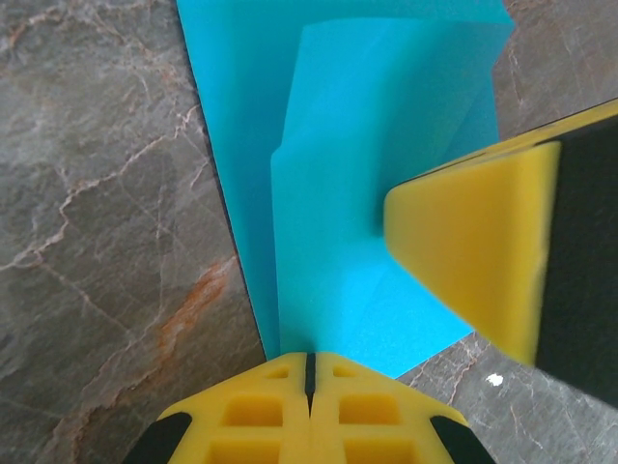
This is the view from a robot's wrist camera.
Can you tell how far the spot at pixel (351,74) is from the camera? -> ~0.088 m
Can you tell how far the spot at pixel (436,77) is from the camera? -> ~0.101 m
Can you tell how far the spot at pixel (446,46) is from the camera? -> ~0.102 m
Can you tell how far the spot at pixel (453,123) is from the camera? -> ~0.109 m
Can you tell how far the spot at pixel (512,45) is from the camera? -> ~0.123 m
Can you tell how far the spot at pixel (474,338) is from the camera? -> ~0.126 m
